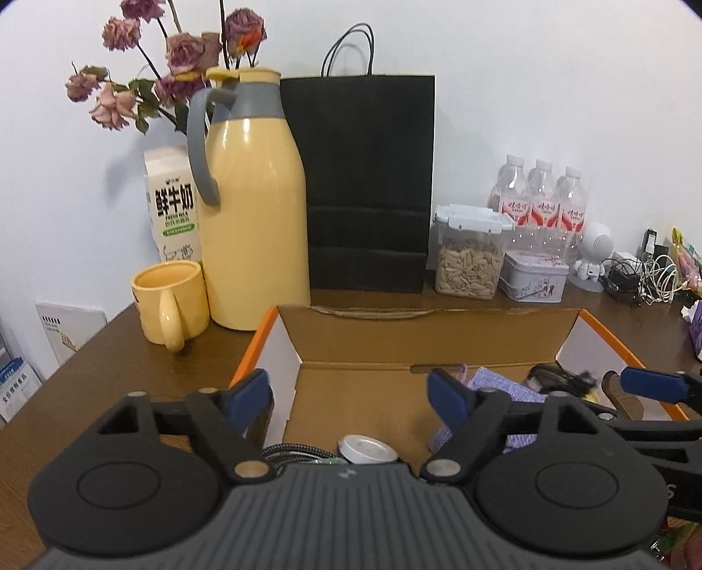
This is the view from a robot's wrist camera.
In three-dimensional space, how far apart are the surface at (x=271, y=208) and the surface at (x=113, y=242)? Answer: Just about 22.5 in.
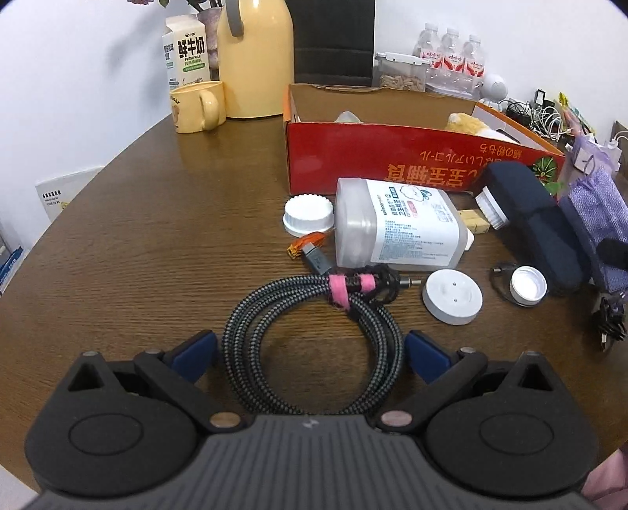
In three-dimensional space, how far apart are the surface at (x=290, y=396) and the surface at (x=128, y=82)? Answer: Just about 34.8 in.
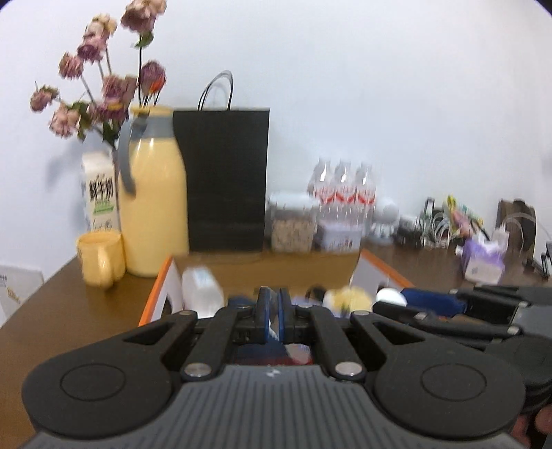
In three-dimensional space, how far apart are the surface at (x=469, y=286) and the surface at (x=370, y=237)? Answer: Just about 13.6 in.
